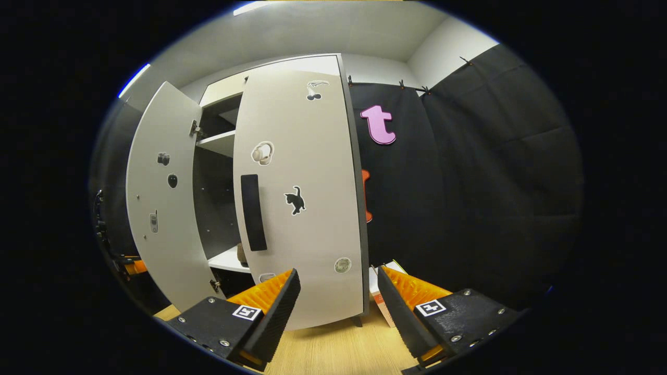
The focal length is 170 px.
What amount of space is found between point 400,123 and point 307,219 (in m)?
0.981

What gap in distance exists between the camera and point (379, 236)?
0.900 m

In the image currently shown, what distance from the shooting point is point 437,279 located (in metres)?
0.832

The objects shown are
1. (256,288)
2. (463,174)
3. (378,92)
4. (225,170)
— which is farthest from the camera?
(378,92)

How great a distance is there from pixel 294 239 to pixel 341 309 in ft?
0.968

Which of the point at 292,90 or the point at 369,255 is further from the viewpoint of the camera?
the point at 369,255

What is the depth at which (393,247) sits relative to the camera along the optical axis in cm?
88.8

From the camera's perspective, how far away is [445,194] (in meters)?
0.896

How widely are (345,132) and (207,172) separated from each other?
1.811 feet

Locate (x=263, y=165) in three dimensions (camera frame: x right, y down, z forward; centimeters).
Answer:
(-16.2, -6.7, 35.7)

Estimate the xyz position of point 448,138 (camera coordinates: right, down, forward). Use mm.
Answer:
(754, -393, 857)

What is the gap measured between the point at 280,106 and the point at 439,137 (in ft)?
3.431

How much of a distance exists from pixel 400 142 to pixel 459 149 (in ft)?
1.292

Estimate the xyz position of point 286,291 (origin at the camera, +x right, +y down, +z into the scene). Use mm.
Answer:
(-38, 91, 106)

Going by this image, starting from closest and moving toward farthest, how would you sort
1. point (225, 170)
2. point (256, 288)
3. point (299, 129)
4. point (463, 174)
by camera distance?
point (256, 288) → point (299, 129) → point (225, 170) → point (463, 174)

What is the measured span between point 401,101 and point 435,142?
0.431 m

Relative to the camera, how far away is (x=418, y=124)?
956 mm

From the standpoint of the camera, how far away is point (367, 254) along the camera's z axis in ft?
1.319

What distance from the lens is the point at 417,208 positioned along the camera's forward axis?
0.897 m

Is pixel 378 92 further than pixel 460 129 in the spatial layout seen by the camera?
Yes

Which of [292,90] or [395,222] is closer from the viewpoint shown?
[292,90]

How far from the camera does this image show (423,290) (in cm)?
8.8

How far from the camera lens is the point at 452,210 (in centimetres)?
83.8
